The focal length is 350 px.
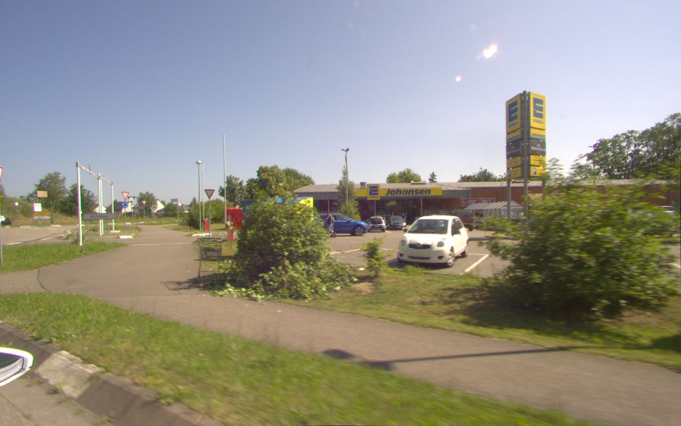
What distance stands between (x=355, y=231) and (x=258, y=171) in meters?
57.5

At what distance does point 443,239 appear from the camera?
10768 mm

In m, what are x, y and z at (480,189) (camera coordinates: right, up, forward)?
(21.51, 4.45, 53.58)

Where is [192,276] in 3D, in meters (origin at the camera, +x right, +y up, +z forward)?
(-4.19, -1.53, 9.82)

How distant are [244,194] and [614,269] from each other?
70096 mm

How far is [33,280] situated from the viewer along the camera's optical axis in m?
8.83

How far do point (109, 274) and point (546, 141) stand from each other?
2233cm

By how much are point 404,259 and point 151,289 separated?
7.02m

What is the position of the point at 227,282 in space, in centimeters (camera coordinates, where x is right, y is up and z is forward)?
(-263, -141, 809)

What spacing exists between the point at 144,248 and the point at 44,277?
7597 millimetres

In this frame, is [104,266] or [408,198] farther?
[408,198]

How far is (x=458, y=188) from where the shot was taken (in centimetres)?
5184

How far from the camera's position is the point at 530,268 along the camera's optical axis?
688 cm

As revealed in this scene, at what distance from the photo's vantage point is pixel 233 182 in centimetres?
7039

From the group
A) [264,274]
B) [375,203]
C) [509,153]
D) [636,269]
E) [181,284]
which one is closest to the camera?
[636,269]

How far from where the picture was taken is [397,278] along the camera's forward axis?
9258mm

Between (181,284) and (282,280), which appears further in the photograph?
(181,284)

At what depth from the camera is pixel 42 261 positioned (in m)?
11.4

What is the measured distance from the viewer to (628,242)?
5760mm

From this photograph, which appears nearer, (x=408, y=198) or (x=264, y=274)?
(x=264, y=274)

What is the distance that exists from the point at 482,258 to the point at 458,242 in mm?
1950

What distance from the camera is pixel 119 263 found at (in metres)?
11.9

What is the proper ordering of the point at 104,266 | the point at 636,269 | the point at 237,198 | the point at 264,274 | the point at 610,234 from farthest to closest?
the point at 237,198
the point at 104,266
the point at 264,274
the point at 636,269
the point at 610,234
